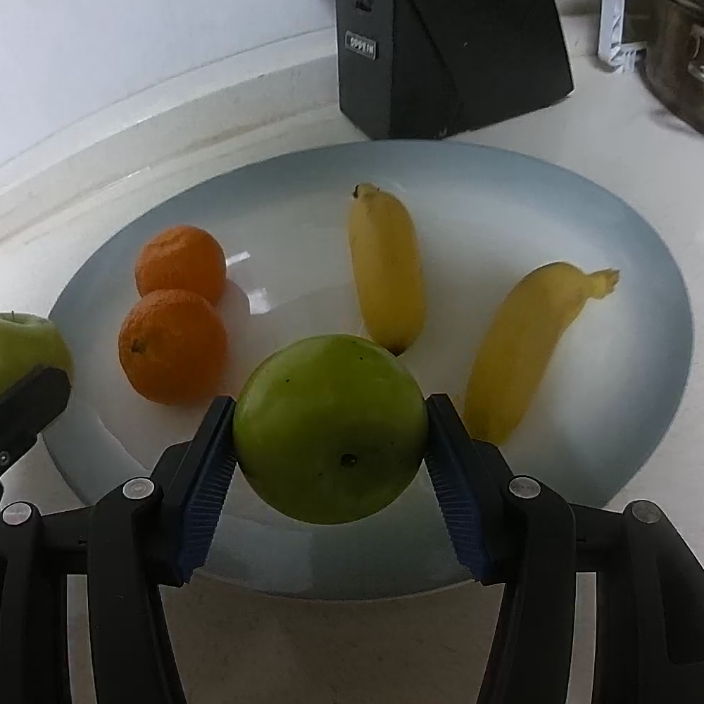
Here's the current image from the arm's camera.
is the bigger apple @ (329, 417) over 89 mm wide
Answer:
no
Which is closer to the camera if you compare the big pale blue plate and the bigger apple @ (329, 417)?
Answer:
the bigger apple
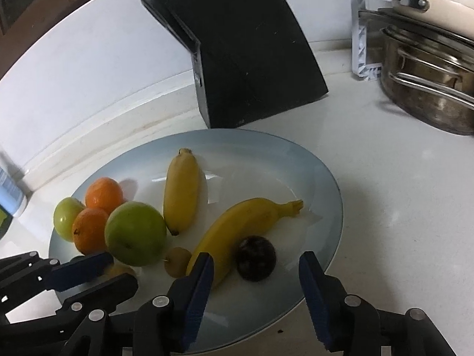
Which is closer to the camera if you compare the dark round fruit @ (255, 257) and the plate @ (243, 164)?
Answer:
the dark round fruit
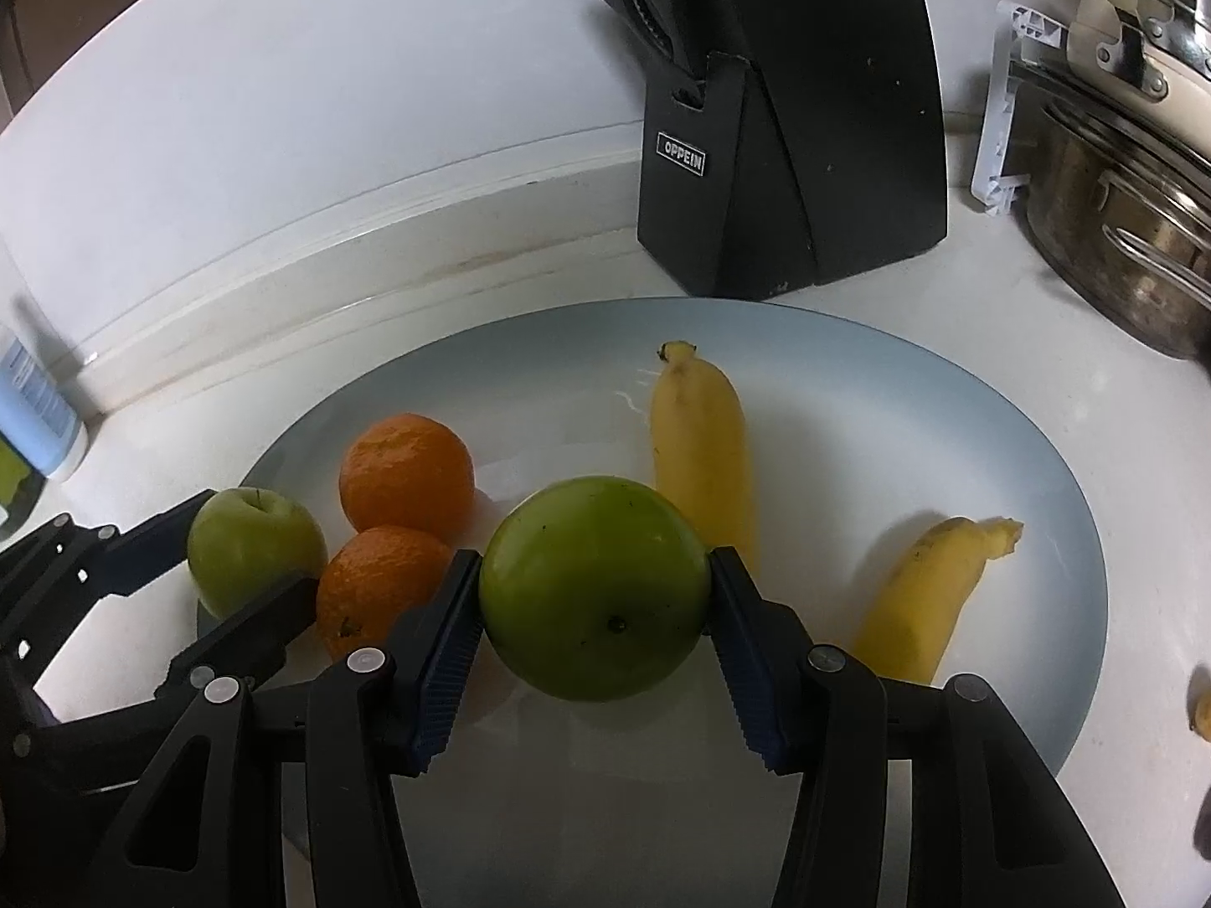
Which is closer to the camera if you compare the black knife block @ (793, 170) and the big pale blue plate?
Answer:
the big pale blue plate
